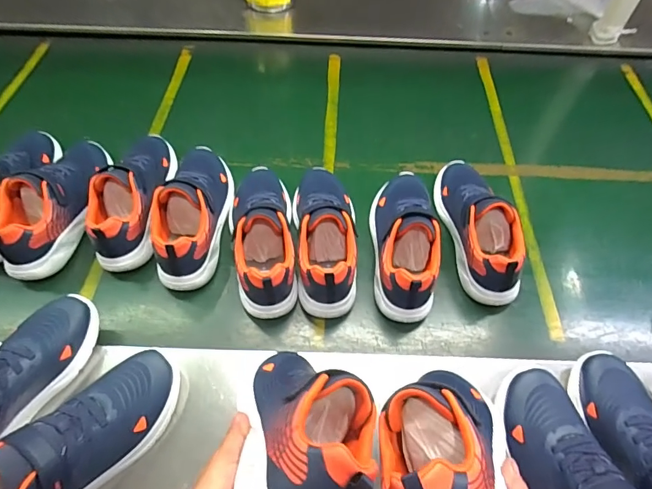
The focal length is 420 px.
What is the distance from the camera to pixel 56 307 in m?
0.541

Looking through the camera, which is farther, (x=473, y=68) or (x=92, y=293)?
(x=473, y=68)

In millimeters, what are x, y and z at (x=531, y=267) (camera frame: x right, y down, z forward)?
(324, 36, 670)

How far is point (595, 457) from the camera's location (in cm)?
43.8

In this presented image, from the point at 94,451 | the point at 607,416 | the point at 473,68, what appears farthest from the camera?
the point at 473,68

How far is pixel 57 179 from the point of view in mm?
657

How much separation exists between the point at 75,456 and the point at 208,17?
97.7 centimetres

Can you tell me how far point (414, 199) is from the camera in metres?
0.674

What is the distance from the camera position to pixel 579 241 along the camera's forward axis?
2.365ft

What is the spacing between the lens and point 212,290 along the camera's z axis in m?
0.651

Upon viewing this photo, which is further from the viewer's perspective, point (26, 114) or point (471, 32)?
point (471, 32)

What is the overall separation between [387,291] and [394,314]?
0.039m

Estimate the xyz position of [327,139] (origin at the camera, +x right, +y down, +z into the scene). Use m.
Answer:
(0.003, -0.205, 0.828)

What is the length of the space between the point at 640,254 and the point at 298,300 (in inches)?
21.95

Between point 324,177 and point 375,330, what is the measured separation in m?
0.274

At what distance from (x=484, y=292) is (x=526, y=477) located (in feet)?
0.796

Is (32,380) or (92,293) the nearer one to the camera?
(32,380)

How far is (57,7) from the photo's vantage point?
1.021m

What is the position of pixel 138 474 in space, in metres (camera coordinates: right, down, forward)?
(-0.225, 0.276, 0.510)

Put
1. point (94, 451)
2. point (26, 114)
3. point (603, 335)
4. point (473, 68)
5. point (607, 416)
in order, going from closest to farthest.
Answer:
1. point (94, 451)
2. point (607, 416)
3. point (603, 335)
4. point (26, 114)
5. point (473, 68)

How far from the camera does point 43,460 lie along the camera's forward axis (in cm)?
40.5

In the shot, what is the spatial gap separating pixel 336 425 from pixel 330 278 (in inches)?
8.40

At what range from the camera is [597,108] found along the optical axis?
102.2 centimetres
